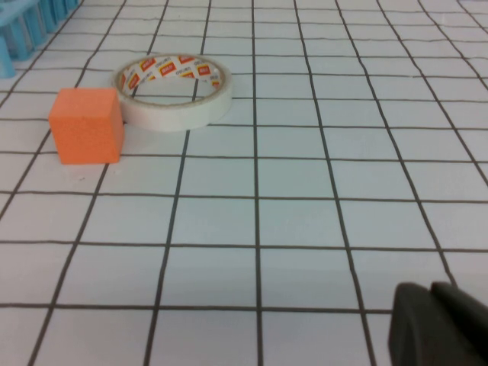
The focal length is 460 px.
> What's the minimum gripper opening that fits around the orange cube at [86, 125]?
I'd say 45mm.
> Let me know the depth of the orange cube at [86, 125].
I'd say 266mm.
